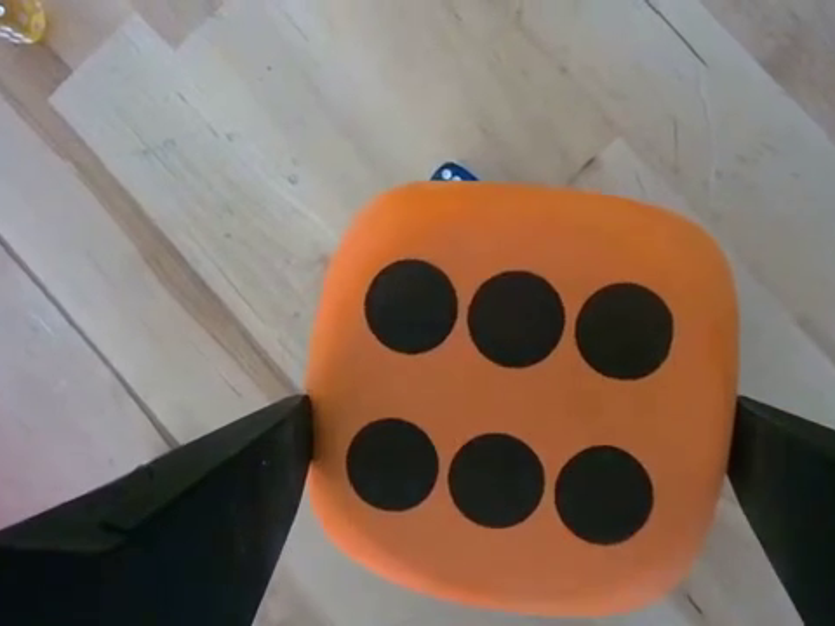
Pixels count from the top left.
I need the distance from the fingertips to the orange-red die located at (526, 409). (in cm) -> 1.1 cm
